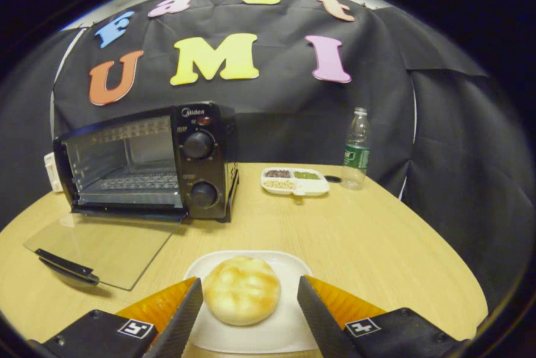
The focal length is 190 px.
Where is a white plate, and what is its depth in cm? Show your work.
Position in the image: (308, 187)
Opposite edges: (260, 179), (328, 183)
Size in pixels = √((328 - 260)² + (183 - 179)²) = 68 px
Actual size ≈ 15.9 cm
Depth = focal length · actual size / size in pixels = 190 · 15.9 / 68 = 44.4 cm
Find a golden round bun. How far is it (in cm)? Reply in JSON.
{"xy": [242, 285], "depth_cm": 15.5}
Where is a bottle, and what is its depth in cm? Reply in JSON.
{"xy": [357, 142], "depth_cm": 37.0}
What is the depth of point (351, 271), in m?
0.205
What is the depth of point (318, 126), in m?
0.653
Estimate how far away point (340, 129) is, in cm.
65.0
